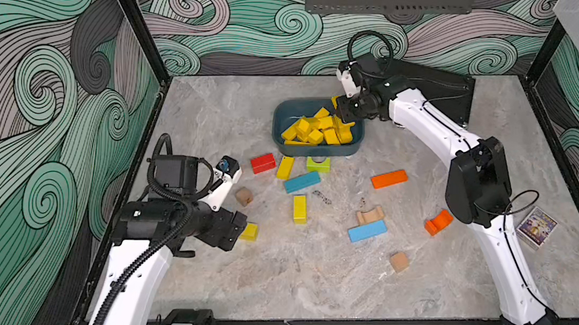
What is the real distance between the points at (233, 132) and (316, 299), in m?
0.505
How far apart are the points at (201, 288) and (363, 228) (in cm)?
37.6
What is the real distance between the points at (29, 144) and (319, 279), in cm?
62.9
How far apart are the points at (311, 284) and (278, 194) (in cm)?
23.3
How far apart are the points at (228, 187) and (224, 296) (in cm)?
28.2
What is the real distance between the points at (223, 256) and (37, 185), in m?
0.393
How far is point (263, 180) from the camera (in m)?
1.007
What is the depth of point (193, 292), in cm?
82.7
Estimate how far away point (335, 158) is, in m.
1.047
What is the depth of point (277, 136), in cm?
107.7
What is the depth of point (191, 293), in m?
0.827
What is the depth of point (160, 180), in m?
0.579
